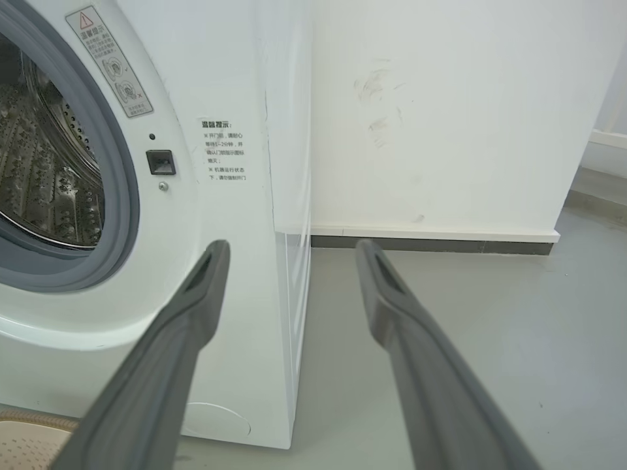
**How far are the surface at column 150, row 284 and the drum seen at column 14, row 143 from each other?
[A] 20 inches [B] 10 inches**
A

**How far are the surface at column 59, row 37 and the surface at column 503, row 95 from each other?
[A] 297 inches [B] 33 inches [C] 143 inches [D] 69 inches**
B

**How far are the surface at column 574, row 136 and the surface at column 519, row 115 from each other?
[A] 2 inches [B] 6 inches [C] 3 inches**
B

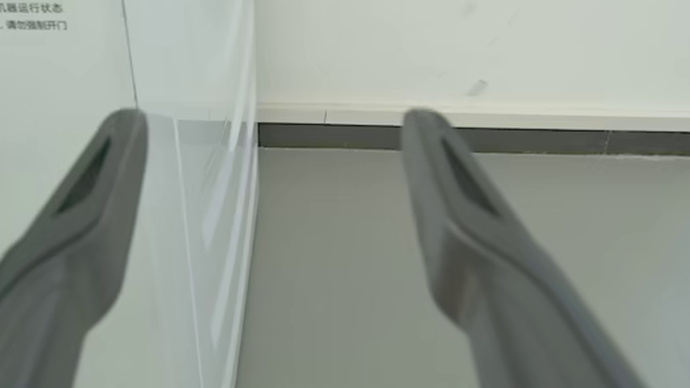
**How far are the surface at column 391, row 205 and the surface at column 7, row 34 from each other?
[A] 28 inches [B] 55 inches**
A

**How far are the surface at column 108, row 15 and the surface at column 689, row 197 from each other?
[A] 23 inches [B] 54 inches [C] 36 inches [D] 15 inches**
C

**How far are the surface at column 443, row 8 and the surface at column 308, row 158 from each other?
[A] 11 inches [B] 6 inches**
A

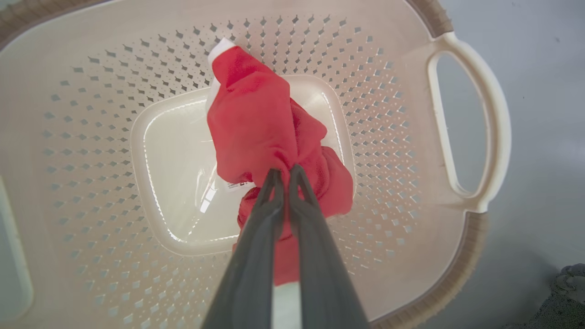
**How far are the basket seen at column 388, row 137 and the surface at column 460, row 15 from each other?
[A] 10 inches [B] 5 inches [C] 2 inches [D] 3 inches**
A

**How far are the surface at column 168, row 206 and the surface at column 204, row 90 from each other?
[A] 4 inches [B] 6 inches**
B

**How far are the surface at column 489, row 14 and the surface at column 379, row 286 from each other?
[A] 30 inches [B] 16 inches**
B

